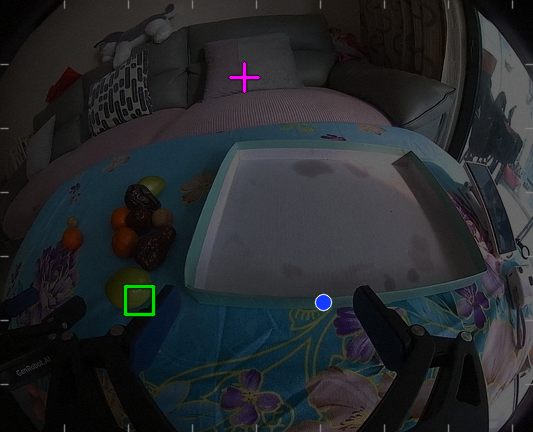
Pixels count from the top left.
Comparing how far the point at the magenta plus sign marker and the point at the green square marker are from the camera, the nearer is the point at the green square marker.
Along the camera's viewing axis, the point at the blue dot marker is 13.4 cm out.
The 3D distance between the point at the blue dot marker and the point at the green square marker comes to 15.6 cm.
